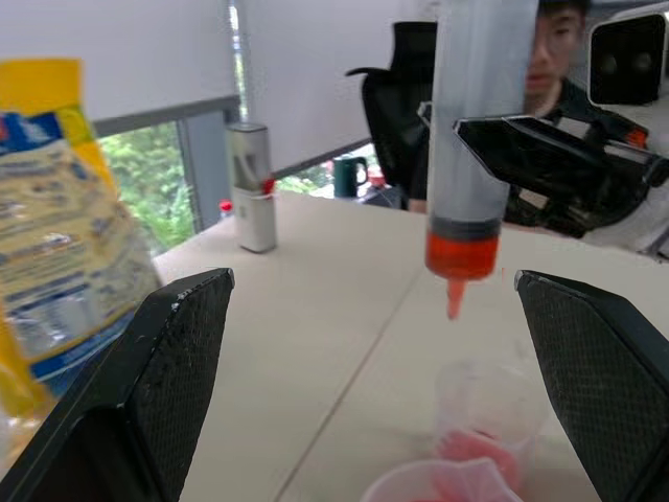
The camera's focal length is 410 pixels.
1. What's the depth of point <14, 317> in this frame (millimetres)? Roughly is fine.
299
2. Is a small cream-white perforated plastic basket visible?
No
